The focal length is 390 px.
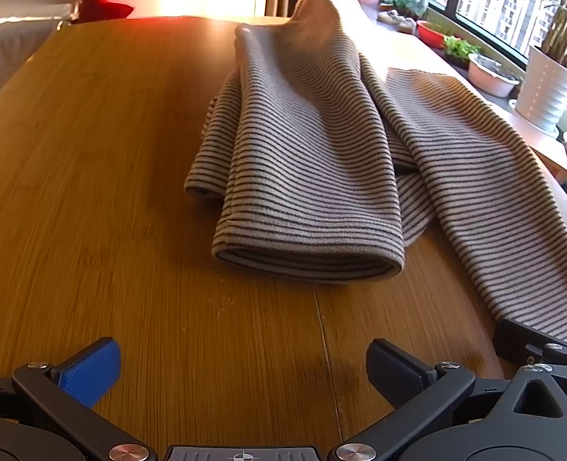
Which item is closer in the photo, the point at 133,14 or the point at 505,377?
the point at 505,377

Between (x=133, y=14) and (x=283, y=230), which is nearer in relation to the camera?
(x=283, y=230)

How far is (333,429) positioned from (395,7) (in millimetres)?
3474

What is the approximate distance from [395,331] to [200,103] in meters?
0.23

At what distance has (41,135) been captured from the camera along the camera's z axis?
0.24 m

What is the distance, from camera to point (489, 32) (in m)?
2.22

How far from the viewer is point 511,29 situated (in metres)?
2.02

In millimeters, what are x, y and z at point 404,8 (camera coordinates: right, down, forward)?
(1061, -1865, 2765)

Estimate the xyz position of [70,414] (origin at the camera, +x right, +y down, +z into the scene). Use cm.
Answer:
(-4.4, 3.9, 6.6)

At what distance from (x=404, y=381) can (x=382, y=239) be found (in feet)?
0.24

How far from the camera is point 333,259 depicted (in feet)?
0.59

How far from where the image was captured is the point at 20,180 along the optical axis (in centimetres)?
21.0

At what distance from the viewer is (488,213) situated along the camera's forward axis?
225mm

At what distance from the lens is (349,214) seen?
186 millimetres

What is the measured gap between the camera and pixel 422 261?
207 mm

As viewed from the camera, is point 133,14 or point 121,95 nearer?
point 121,95

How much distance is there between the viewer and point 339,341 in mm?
167

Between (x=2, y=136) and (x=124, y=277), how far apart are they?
18.9 centimetres

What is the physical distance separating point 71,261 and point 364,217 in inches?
5.83

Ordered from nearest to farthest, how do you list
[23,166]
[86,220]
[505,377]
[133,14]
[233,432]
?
[233,432], [505,377], [86,220], [23,166], [133,14]

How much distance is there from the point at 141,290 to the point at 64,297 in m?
0.04

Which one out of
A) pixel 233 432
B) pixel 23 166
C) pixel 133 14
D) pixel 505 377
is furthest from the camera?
pixel 133 14

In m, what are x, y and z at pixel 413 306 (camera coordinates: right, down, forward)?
(0.066, 0.037, 0.186)
